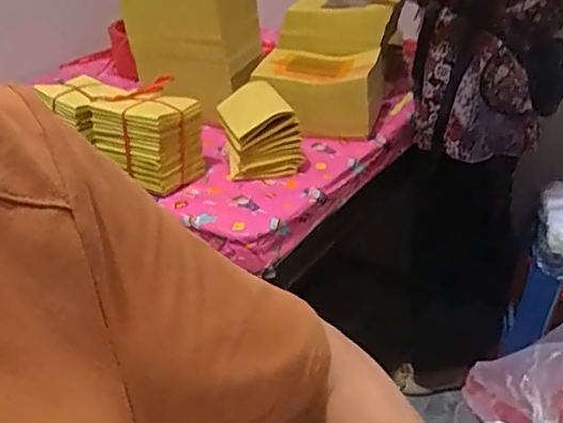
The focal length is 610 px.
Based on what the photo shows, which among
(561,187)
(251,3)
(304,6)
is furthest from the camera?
(561,187)

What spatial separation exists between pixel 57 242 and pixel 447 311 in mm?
1739

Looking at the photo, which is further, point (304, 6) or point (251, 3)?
point (304, 6)

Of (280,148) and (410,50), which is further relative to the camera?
(410,50)

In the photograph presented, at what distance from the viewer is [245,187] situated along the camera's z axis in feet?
3.510

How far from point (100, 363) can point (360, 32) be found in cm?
117.1

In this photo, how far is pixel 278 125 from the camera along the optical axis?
1058 millimetres

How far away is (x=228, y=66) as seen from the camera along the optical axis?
122.4 cm

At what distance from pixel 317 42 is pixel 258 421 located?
1159 mm

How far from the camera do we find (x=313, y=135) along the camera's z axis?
4.195ft

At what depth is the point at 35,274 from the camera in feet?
0.615

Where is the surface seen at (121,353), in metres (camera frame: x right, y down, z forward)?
(-0.056, 0.050, 0.210)

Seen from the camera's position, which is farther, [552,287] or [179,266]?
[552,287]

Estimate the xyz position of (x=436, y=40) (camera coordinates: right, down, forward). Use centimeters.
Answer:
(29.8, -32.9, 118.6)

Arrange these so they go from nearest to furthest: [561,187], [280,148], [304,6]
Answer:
1. [280,148]
2. [304,6]
3. [561,187]

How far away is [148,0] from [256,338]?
44.07 inches

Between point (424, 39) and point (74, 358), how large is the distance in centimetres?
117.3

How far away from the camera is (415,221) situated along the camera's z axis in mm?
1782

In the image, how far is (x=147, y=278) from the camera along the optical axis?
9.07 inches

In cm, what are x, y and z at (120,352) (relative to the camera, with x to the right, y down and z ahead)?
(-5.6, 4.9, 20.9)

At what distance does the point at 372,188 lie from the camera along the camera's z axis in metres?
1.835

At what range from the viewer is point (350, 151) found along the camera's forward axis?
1224mm

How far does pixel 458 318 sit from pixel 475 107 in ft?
2.566
